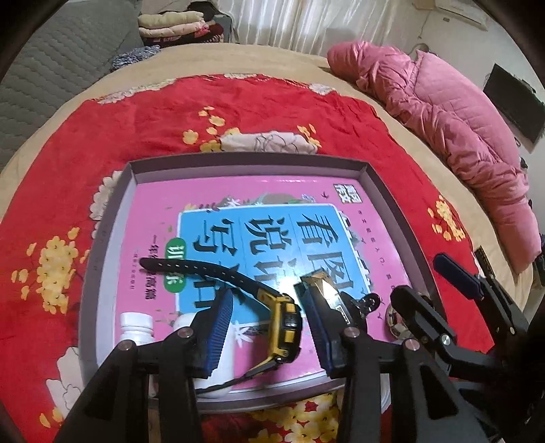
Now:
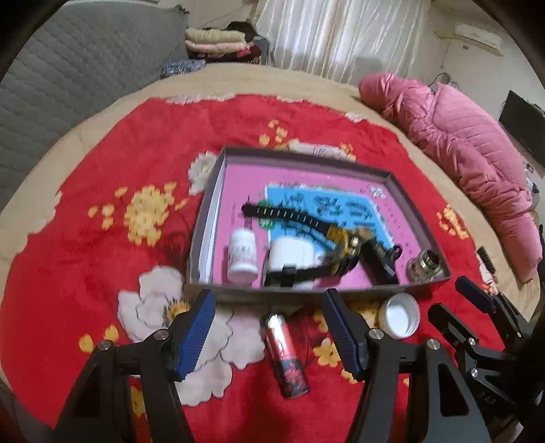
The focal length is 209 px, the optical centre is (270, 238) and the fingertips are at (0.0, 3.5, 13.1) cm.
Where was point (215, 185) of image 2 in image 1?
[114, 224]
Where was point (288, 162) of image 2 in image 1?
[216, 169]
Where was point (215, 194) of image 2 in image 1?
[114, 238]
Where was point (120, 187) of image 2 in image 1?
[30, 244]
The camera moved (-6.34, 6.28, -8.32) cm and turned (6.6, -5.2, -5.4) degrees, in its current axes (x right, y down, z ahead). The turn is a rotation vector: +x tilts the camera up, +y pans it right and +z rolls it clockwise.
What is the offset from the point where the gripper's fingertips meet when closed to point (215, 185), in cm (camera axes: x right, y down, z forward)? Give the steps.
Match in image 1: (114, 224)
Lens distortion: too large to triangulate
Depth ~ 24.8 cm
Right of the camera ~ -6.8 cm
Down from the camera ~ -6.5 cm
From the fingertips = (right, down, depth) - fingertips = (-6.8, -6.5, 24.8) - (0.0, 3.5, 13.1) = (-6.8, -10.0, 11.7) cm
Is that point where the fingertips would close? no
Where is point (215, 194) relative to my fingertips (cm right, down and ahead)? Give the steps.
Match in image 1: (114, 238)
Lens distortion: too large to triangulate
Depth ~ 24.7 cm
Right of the camera ~ -6.7 cm
Down from the camera ~ -5.4 cm
From the fingertips = (right, down, depth) - fingertips = (-6.7, -5.4, 24.7) - (0.0, 3.5, 13.1) = (-6.7, -8.9, 11.6) cm
Is that point where the fingertips would close? no
